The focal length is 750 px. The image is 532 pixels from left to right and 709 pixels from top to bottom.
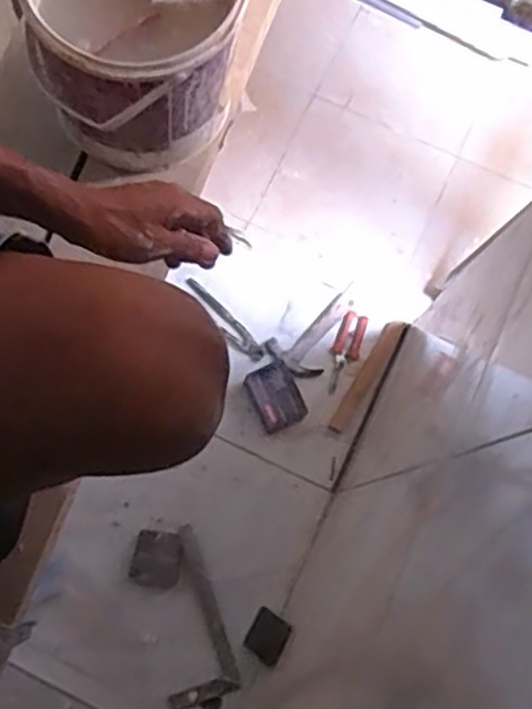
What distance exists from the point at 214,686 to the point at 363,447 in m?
0.53

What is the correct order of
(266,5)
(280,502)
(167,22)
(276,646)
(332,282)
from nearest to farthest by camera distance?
(167,22) → (266,5) → (276,646) → (280,502) → (332,282)

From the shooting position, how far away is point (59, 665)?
1.39 m

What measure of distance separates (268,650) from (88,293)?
1.12 meters

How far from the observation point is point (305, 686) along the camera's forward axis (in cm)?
138.0

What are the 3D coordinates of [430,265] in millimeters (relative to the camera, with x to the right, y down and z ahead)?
(513, -280, 2384)

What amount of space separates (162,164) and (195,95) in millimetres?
112

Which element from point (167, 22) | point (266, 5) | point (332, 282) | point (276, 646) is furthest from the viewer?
point (332, 282)

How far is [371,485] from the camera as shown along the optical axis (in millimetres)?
1503

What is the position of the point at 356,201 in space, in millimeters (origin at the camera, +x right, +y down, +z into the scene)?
(294, -502, 2462)

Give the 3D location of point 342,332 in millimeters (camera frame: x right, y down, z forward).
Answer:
(158, -46, 1580)

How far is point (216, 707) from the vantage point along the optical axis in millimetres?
1379

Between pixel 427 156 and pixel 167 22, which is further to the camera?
pixel 427 156

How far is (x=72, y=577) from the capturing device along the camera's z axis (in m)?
1.42

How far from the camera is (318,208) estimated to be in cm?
245.2

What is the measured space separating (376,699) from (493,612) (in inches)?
10.22

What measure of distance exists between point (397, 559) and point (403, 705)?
0.25m

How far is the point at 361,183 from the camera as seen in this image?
97.51 inches

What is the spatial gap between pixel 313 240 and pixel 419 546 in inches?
48.20

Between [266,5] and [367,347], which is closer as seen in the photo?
[266,5]

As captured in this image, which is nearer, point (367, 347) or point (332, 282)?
point (367, 347)

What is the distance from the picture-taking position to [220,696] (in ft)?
4.54

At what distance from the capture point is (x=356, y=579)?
144.5 centimetres
